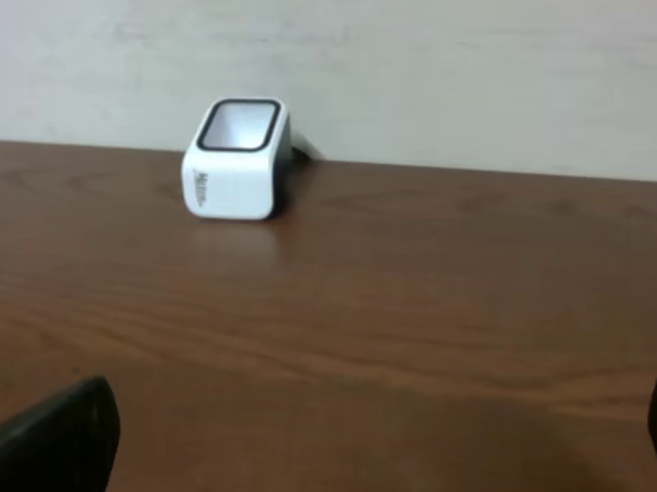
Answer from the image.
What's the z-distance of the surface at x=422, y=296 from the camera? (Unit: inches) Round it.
16 inches
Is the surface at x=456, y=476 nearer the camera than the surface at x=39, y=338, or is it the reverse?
the surface at x=456, y=476
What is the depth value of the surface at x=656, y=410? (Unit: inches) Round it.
4 inches
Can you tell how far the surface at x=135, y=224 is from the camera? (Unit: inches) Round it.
21 inches
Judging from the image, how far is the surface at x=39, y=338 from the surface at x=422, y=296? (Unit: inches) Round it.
11 inches
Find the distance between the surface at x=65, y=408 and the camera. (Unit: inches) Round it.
3 inches
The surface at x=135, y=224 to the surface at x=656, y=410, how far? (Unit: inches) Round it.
20 inches
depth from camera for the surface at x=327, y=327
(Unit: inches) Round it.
15 inches
